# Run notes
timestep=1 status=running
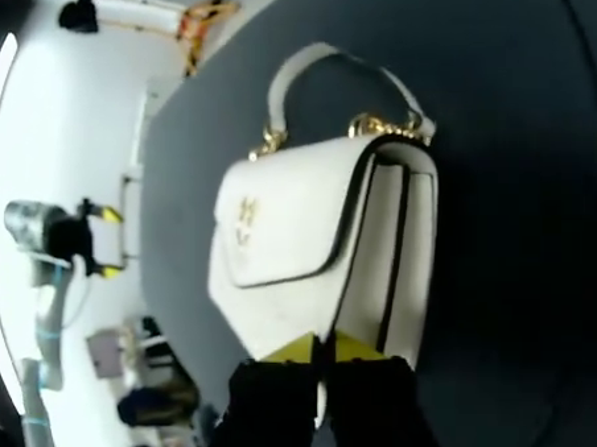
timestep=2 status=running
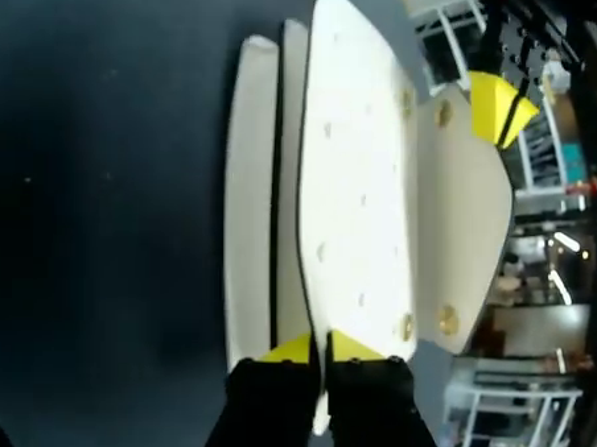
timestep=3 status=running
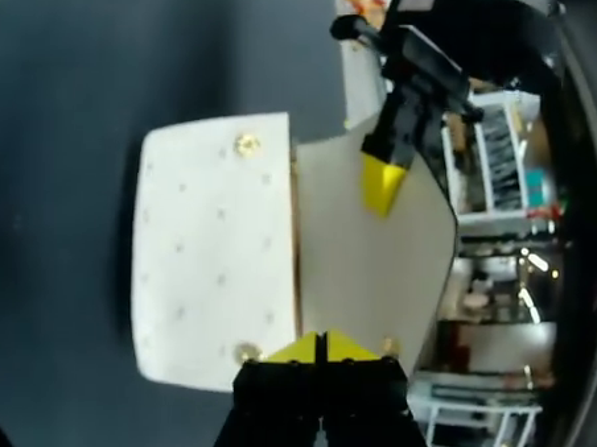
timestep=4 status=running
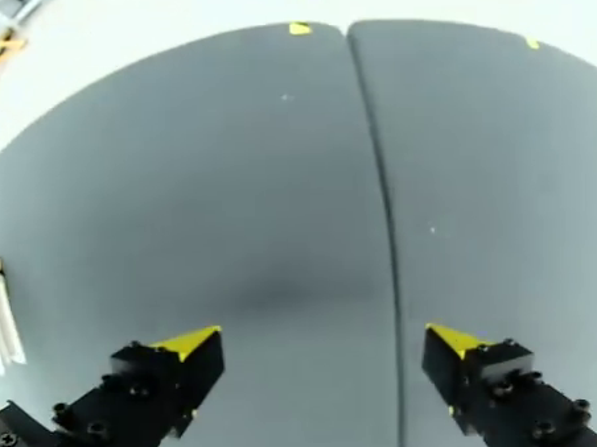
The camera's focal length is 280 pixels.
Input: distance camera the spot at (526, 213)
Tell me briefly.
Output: About 7.3 in.
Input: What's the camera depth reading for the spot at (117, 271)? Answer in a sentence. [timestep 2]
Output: The depth is 3.5 in.
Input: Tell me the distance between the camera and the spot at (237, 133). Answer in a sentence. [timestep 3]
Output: It's about 7.7 in away.
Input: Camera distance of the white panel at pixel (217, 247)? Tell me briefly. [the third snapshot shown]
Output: Close to 7.2 in.
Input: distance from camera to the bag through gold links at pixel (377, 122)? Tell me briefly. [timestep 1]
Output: Close to 6.9 in.
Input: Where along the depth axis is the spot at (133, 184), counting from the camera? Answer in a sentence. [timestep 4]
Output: That's 8.1 in.
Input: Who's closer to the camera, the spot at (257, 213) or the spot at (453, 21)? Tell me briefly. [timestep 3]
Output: The spot at (453, 21).
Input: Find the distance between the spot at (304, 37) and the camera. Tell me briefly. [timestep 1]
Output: Approximately 9.9 in.
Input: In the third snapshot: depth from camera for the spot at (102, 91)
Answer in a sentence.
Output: It's about 7.9 in away.
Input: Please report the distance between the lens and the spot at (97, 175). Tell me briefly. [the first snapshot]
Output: Somewhere near 83.4 in.
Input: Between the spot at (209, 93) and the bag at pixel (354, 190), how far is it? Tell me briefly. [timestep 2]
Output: Estimated: 3.3 in.
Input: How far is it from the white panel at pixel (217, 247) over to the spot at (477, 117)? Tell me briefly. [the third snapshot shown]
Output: 9.4 in
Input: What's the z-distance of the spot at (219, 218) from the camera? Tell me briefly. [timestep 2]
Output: Around 4.9 in.
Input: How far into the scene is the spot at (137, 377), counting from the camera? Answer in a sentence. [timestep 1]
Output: The depth is 87.1 in.
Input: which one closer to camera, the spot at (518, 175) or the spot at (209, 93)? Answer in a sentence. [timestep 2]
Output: The spot at (209, 93) is closest.
